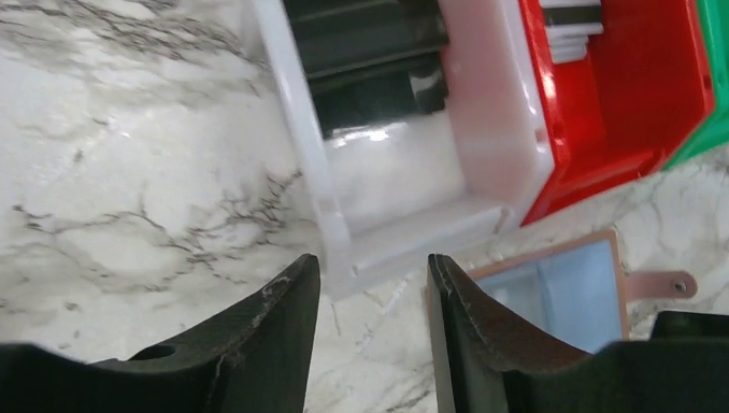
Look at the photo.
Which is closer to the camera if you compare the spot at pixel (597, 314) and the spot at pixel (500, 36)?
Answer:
The spot at pixel (500, 36)
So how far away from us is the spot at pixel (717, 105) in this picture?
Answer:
10.1 in
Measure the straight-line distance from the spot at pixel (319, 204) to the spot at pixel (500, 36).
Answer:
4.7 in
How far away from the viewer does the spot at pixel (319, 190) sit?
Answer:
7.6 in
